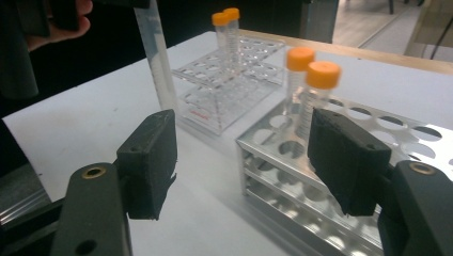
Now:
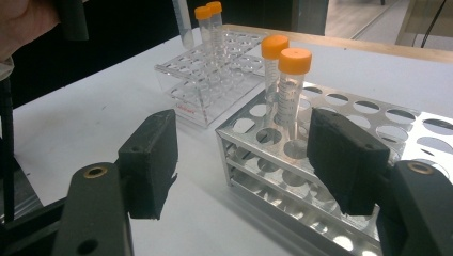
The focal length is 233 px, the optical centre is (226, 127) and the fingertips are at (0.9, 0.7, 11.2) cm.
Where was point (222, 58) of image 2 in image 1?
[238, 65]
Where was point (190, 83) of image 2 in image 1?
[205, 89]
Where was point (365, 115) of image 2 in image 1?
[390, 131]
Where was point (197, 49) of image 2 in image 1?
[212, 55]
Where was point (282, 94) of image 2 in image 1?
[306, 107]
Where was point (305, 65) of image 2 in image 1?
[333, 80]
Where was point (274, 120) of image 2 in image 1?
[295, 132]
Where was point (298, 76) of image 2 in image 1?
[325, 90]
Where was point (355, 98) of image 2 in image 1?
[378, 113]
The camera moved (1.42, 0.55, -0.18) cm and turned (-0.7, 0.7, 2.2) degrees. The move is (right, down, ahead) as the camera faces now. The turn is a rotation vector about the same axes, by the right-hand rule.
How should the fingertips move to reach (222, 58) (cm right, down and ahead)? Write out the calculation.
Match in image 1: (238, 65)
Lens distortion: small
With the camera's turn undone = (238, 65) rotated by (0.7, -0.7, -2.2) degrees = (233, 62)
Parallax in x = 233 - 222 = 11 px
Pixels from centre = 233 - 226 = 7 px
Depth = (focal length * move right - pixels from centre * move ahead) / parallax = (233 * 1.42 - 7 * (-0.18)) / 11 = (330.86 - (-1.26)) / 11 = 332.12 / 11 = 30.2 cm
Right of the camera ~ -0.5 cm
Down from the camera ~ -9.1 cm
Offset = (right, down, depth) - fingertips = (-0.5, -9.1, 30.2) - (0.9, 0.7, 11.2) = (-1.4, -9.8, 19.0) cm
Between the fingers? no
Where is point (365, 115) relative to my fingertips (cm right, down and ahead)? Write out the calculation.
Match in image 1: (390, 131)
Lens distortion: small
With the camera's turn undone = (390, 131) rotated by (0.7, -0.7, -2.2) degrees = (386, 122)
Parallax in x = 386 - 365 = 21 px
Pixels from centre = 386 - 226 = 160 px
Depth = (focal length * move right - pixels from centre * move ahead) / parallax = (233 * 1.42 - 160 * (-0.18)) / 21 = (330.86 - (-28.8)) / 21 = 359.66 / 21 = 17.1 cm
Right of the camera = (x - centre x) * depth / focal length = (365 - 226) * 17.1 / 233 = 10.2 cm
Down from the camera = (y - centre y) * depth / focal length = (115 - 127) * 17.1 / 233 = -0.9 cm
Offset = (right, down, depth) - fingertips = (10.2, -0.9, 17.1) - (0.9, 0.7, 11.2) = (9.3, -1.6, 5.9) cm
Between the fingers? no
